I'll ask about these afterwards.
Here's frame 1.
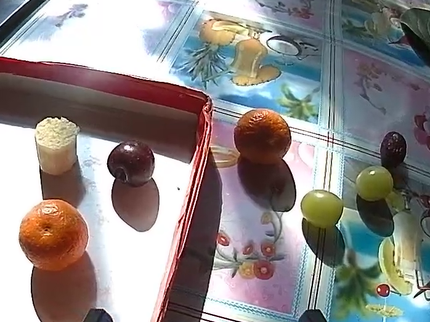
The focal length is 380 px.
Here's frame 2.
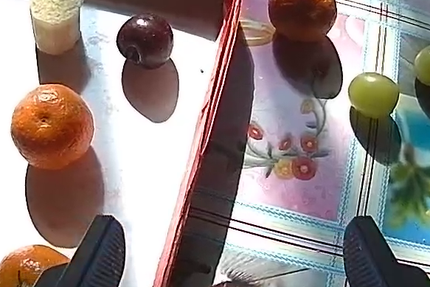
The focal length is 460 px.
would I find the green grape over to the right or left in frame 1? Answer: right
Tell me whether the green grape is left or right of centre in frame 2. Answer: right
